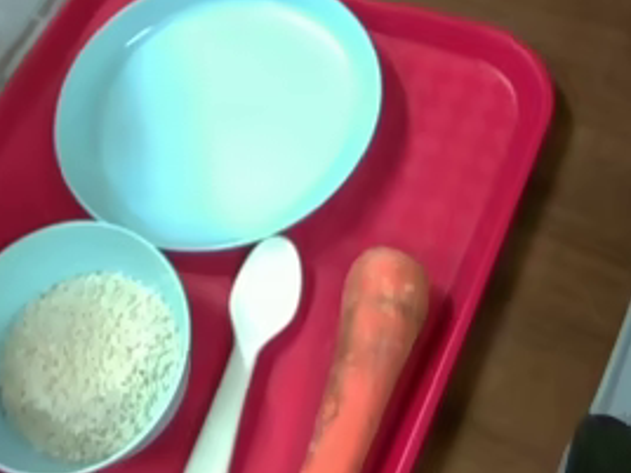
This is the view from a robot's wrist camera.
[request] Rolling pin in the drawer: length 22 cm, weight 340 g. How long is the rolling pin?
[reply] The rolling pin is 22 cm long.
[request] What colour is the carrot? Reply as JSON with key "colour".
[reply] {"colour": "orange"}
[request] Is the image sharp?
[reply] No, slightly blurry.
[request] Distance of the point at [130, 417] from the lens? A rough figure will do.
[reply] 36 cm
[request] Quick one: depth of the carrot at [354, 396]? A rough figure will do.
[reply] 34 cm
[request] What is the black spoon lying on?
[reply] The spoon is white, not black, and it's lying on the tray.
